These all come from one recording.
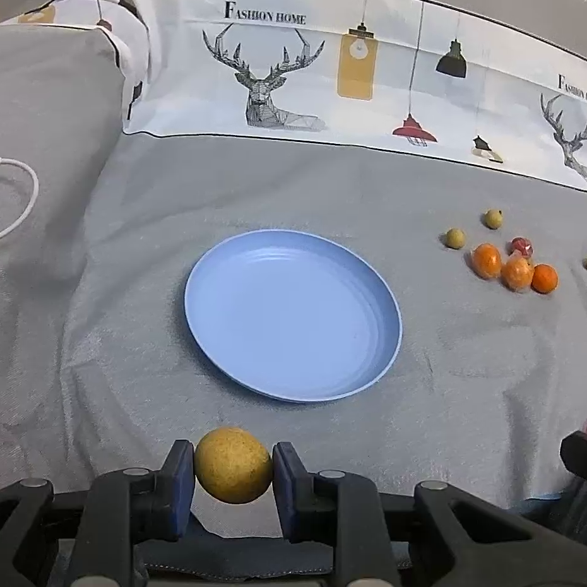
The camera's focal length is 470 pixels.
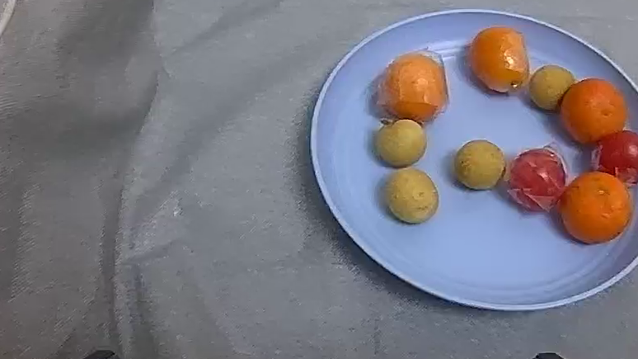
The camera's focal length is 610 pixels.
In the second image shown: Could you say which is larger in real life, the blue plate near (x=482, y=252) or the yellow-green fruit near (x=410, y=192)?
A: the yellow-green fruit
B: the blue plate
B
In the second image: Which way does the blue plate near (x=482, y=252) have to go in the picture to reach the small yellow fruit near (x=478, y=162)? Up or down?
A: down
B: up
B
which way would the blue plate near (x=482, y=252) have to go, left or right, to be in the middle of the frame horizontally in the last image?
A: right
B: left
B
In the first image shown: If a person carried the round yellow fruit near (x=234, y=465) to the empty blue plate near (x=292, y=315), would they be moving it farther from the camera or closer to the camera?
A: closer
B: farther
B
